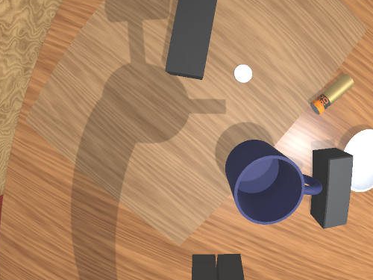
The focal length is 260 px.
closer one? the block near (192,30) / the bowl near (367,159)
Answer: The block.
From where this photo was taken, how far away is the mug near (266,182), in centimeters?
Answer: Roughly 30.9 centimeters.
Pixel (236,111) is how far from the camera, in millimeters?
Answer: Roughly 299 millimeters.
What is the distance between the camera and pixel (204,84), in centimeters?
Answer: Roughly 29.5 centimeters.
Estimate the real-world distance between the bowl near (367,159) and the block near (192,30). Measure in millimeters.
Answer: Roughly 289 millimeters.
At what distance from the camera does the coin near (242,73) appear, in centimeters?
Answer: Roughly 28.9 centimeters.
